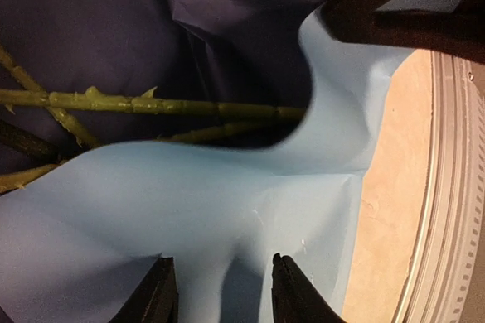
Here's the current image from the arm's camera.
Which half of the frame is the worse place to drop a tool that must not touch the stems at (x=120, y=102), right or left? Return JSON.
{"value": "left"}
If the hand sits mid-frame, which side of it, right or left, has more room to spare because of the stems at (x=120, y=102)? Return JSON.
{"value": "right"}
